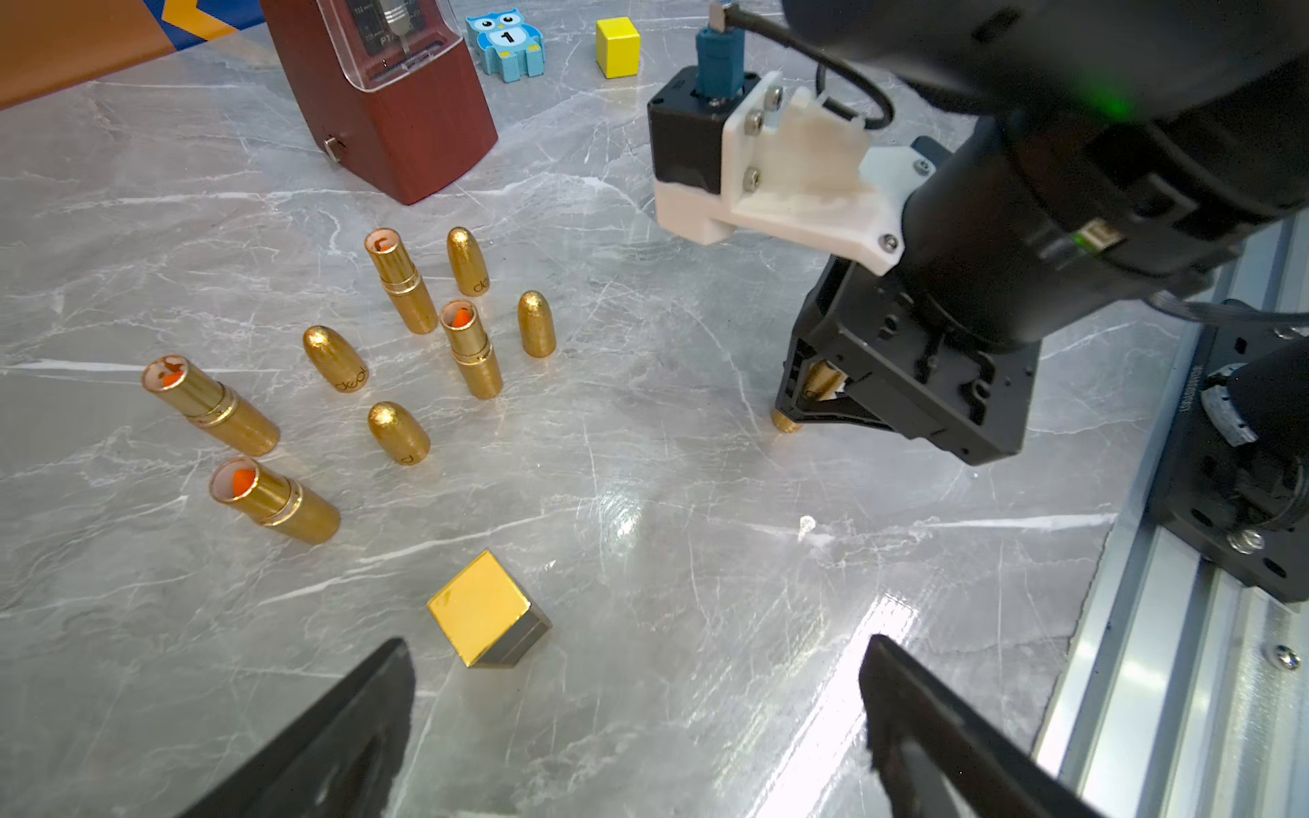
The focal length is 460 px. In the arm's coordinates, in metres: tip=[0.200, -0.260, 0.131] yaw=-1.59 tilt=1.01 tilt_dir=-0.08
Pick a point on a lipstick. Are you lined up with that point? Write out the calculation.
Lipstick: at (821, 380)
Where the gripper would land if it went straight down: (615, 675)
Offset right in the image ≈ 0.088 m
Offset up in the image ≈ 0.108 m
Image right, in the arm's axes = (cos(yaw), sin(yaw)) = (cos(-1.59), sin(-1.59)) = (-0.019, -1.000)
Image up, in the arm's axes = (-sin(yaw), cos(yaw)) = (1.000, -0.019)
Move = offset right × image right + offset up × image up = 0.088 × (-0.019, -1.000) + 0.108 × (1.000, -0.019) = (0.106, -0.090) m
Goal = tip + move = (0.200, -0.260) + (0.106, -0.090) = (0.306, -0.350) m
Length of the move = √(0.106² + (-0.090)²) = 0.139 m
Lined up (within 0.02 m)? 0.139 ≥ 0.02, so no
